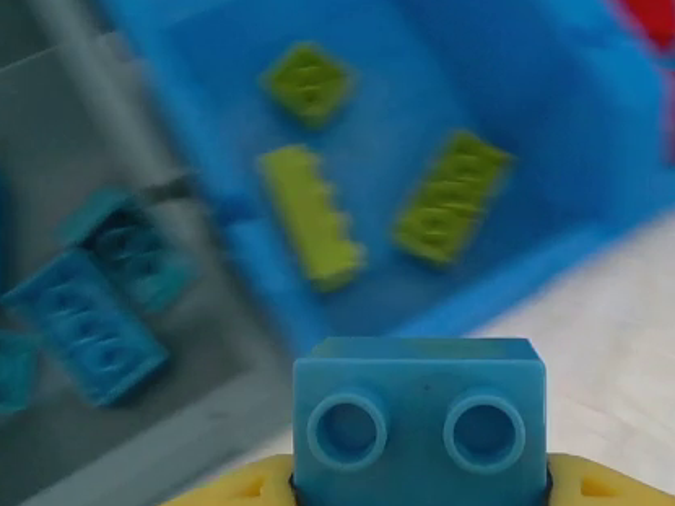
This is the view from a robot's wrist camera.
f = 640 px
Of the long lime green lego @ (439,220) and the blue brick @ (422,448), the camera is closer to the blue brick.
The long lime green lego @ (439,220) lies at a distance from the blue brick @ (422,448) of about 22.7 cm.
The estimated width of the long lime green lego @ (439,220) is 3.2 cm.
